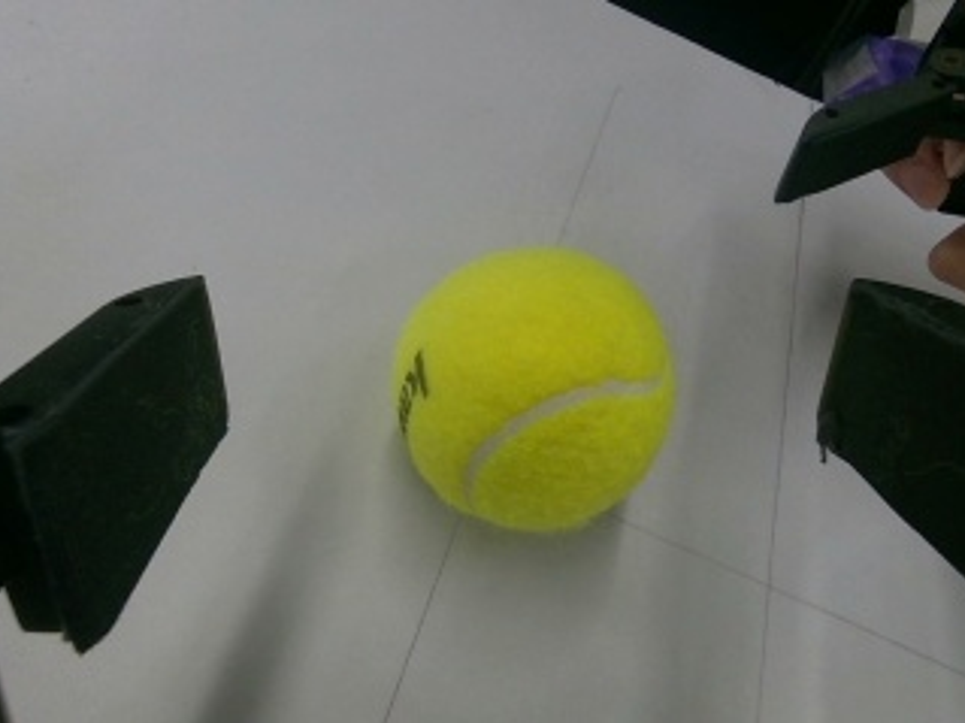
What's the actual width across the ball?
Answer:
I'd say 6.1 cm.
